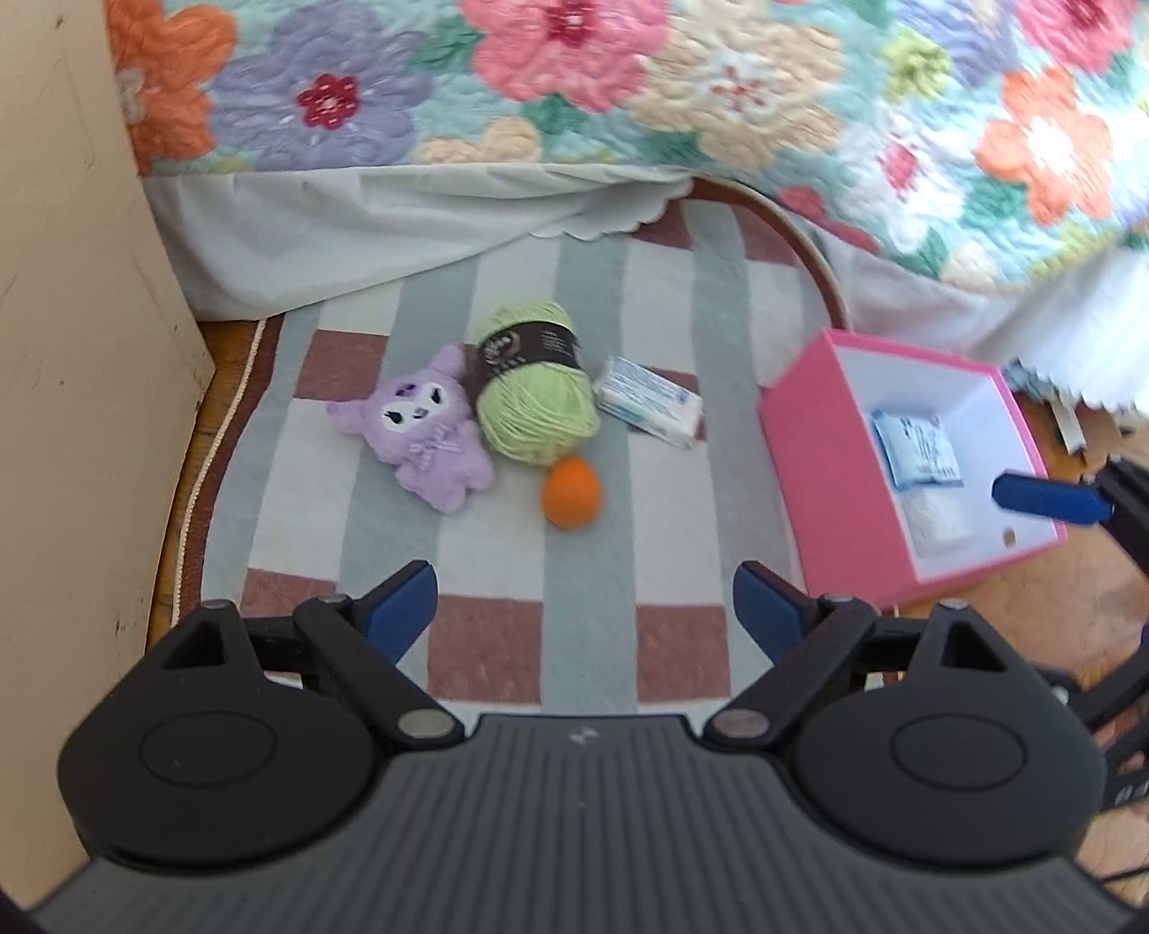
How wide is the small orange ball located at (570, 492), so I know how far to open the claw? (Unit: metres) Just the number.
0.045
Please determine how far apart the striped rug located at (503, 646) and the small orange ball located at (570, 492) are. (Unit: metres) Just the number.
0.109
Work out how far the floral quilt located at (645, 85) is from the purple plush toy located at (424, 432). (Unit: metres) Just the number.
0.298
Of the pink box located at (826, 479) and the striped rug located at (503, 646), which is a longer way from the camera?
pink box
